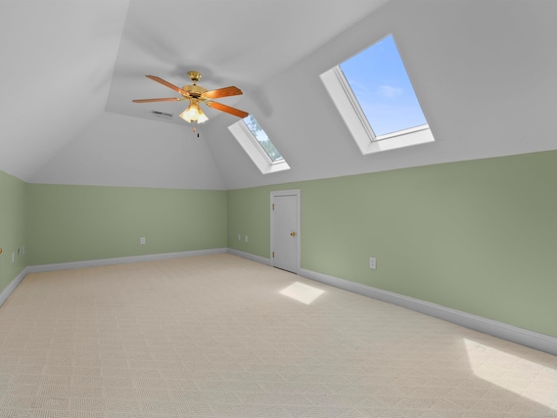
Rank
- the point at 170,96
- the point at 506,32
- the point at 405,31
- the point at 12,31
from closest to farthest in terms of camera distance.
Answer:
the point at 12,31, the point at 506,32, the point at 405,31, the point at 170,96

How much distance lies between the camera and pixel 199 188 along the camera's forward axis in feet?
23.5

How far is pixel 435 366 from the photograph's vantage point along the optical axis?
2245mm

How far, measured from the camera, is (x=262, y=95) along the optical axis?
4.11 m

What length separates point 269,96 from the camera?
405 centimetres

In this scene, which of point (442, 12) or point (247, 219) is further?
point (247, 219)

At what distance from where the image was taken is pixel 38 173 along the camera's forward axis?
5179 millimetres

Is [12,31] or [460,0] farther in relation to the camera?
[460,0]

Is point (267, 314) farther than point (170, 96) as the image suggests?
No

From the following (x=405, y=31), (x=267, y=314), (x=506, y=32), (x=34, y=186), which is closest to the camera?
(x=506, y=32)

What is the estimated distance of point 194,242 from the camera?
7.12 metres

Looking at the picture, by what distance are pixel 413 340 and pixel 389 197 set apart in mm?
1753

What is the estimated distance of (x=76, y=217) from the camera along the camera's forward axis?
5656mm

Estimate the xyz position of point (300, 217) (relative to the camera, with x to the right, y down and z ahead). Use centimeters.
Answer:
(39, 16, 524)

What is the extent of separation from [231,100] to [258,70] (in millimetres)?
1039

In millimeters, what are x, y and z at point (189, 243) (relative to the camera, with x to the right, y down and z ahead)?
(-2215, 850, 7047)

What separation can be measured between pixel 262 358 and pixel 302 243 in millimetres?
2956

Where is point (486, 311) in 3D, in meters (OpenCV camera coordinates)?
(2.05, 1.02, 2.87)

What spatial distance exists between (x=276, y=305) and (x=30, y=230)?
490cm

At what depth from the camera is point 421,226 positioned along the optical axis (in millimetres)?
3413

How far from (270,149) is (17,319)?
14.8 feet

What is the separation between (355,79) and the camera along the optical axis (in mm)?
3403

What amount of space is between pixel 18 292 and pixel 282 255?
13.7 feet
